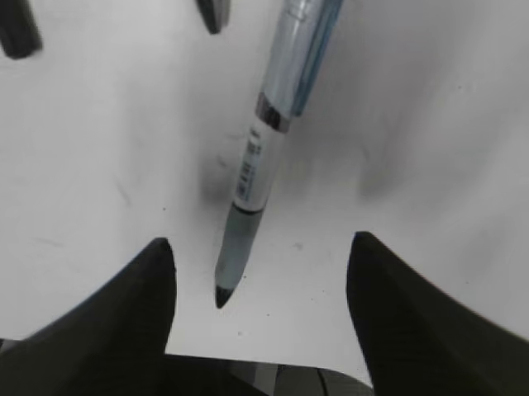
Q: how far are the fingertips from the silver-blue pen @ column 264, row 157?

34 millimeters.

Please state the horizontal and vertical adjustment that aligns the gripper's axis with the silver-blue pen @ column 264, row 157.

1 millimeter to the right and 28 millimeters up.

